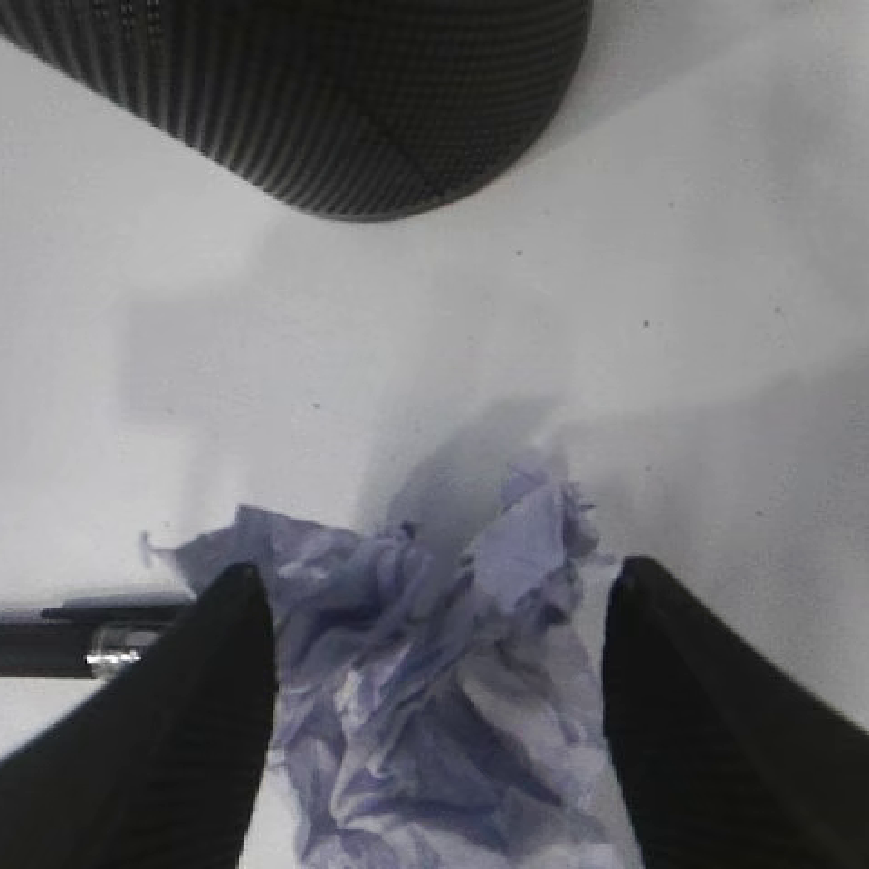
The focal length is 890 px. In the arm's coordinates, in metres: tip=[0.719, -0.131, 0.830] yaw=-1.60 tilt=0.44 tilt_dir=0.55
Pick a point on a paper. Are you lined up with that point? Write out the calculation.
Paper: pixel (437, 726)
Going straight down, the gripper lands at: (481, 526)
Error right in the image ≈ -0.002 m
Error up in the image ≈ -0.026 m
Image right, in the arm's axes = (cos(yaw), sin(yaw)) = (cos(-1.60), sin(-1.60)) = (-0.029, -1.000)
Image up, in the arm's axes = (-sin(yaw), cos(yaw)) = (1.000, -0.029)
Move = error right × image right + error up × image up = -0.002 × (-0.029, -1.000) + (-0.026) × (1.000, -0.029) = (-0.026, 0.003) m
Goal = tip + move = (0.719, -0.131) + (-0.026, 0.003) = (0.693, -0.128) m
Distance to move = √((-0.026)² + 0.003²) = 0.026 m
Lined up (within 0.02 m)? 0.026 ≥ 0.02, so no
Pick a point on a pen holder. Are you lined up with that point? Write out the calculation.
Pen holder: pixel (312, 93)
Going straight down, the gripper lands at: (481, 526)
Error right in the image ≈ -0.010 m
Error up in the image ≈ 0.062 m
Image right, in the arm's axes = (cos(yaw), sin(yaw)) = (cos(-1.60), sin(-1.60)) = (-0.029, -1.000)
Image up, in the arm's axes = (-sin(yaw), cos(yaw)) = (1.000, -0.029)
Move = error right × image right + error up × image up = -0.010 × (-0.029, -1.000) + 0.062 × (1.000, -0.029) = (0.062, 0.008) m
Goal = tip + move = (0.719, -0.131) + (0.062, 0.008) = (0.781, -0.123) m
Distance to move = √(0.062² + 0.008²) = 0.063 m
Lined up (within 0.02 m)? 0.063 ≥ 0.02, so no
